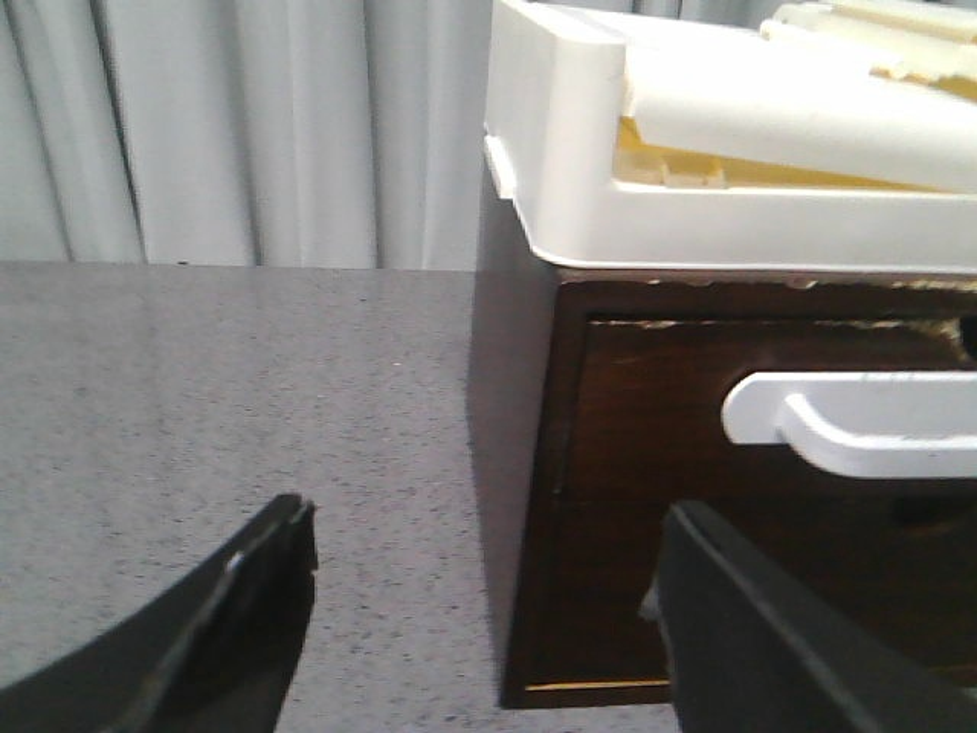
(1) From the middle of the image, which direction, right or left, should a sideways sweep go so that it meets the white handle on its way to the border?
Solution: Right.
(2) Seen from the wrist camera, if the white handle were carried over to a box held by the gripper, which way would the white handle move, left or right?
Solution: Left.
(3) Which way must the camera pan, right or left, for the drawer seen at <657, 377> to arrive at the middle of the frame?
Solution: Right.
